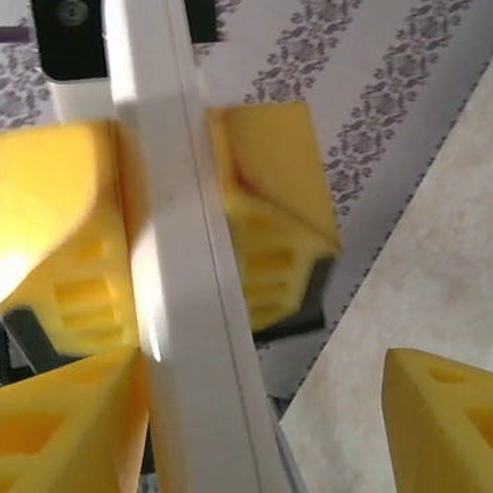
Q: In gripper terms, how much left/right and up/down until the tool tip points at the remote @ (149, 87)? I need it in cm. Roughly is fine. Tell me briefly.
A: 2 cm to the left and 4 cm up, roughly.
